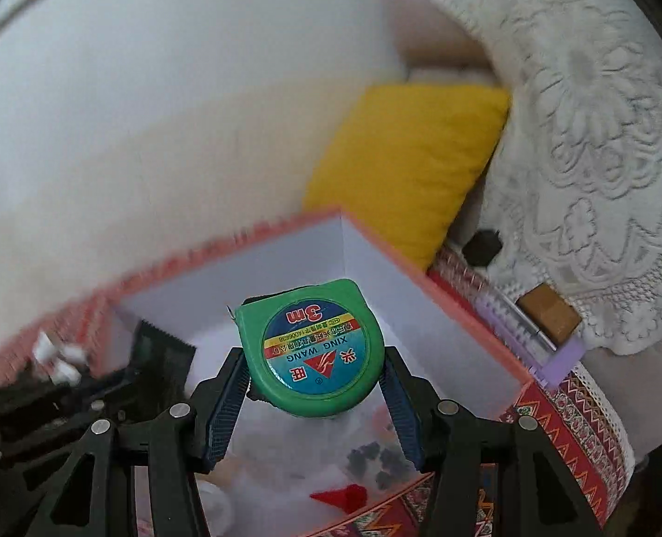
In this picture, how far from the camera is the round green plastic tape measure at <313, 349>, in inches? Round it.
It's about 4 in away.
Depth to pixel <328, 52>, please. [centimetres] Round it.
52 cm, roughly.
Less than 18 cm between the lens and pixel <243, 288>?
nope
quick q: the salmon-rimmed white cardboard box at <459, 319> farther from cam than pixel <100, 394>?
yep
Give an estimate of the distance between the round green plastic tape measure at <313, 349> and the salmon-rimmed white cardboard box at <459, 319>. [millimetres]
Straight line: 176 mm.
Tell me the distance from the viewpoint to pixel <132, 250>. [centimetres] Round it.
Around 57 cm.
